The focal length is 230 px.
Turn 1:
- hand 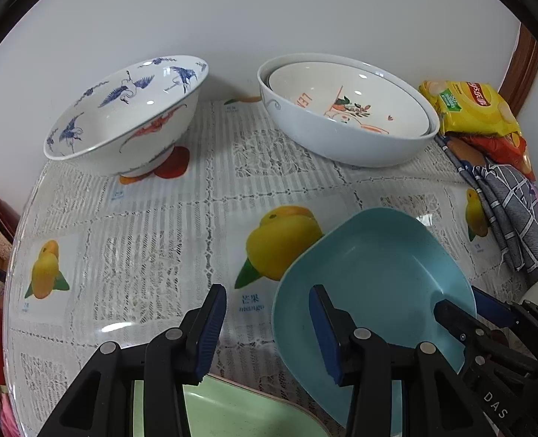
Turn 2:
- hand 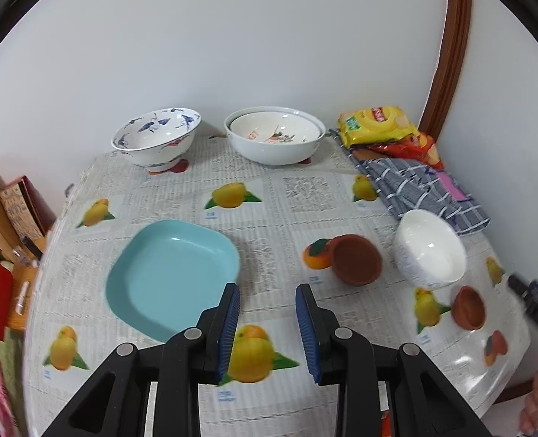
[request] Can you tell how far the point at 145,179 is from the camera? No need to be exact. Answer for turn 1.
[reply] 20 cm
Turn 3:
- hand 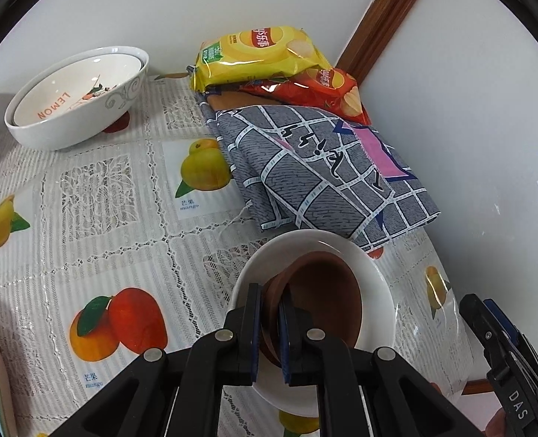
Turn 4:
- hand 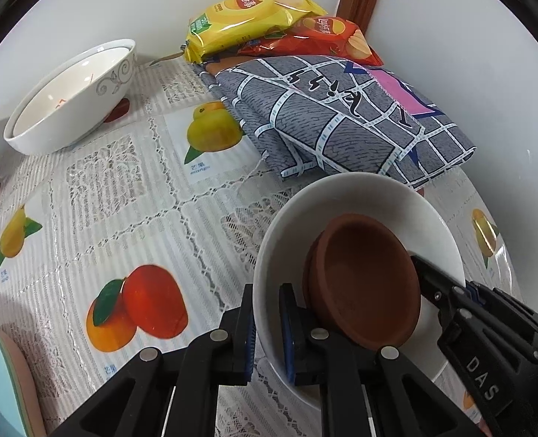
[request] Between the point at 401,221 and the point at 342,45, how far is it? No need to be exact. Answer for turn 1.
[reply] 27 cm
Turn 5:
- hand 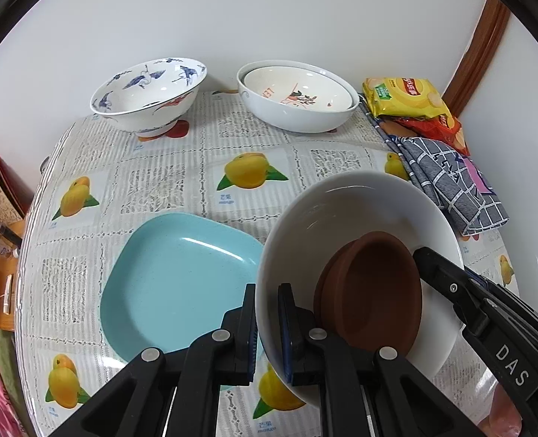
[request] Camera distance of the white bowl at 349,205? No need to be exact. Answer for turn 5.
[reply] 12 cm
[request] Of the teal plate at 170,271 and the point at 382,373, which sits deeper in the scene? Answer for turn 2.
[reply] the teal plate at 170,271
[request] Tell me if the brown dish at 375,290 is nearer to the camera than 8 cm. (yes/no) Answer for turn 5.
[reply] no
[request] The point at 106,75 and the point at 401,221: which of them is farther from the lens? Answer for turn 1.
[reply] the point at 106,75
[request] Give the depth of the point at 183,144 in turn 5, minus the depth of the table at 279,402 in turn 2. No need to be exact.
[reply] 13 cm
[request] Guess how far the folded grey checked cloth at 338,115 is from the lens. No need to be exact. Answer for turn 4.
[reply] 13 cm
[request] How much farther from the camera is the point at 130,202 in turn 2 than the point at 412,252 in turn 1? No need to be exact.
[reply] 19 cm
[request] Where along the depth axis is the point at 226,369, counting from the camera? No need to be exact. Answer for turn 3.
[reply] 6 cm
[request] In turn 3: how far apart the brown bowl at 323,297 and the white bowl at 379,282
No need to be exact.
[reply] 6 cm
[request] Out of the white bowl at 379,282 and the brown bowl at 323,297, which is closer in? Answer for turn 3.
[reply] the brown bowl
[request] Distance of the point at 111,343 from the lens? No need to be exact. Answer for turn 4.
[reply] 11 cm
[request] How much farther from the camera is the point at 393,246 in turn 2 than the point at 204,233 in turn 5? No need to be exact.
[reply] 8 cm
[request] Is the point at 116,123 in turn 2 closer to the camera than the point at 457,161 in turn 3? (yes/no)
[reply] no
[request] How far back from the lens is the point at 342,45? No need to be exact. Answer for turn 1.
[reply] 25 cm
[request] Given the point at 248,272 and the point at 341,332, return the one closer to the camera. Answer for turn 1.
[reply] the point at 341,332
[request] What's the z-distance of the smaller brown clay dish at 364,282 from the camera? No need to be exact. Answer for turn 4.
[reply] 12 cm
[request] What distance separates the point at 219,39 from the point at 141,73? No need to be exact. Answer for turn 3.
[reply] 14 cm
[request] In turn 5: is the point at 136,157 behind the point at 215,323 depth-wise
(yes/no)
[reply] yes
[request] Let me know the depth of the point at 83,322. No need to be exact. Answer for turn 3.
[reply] 12 cm
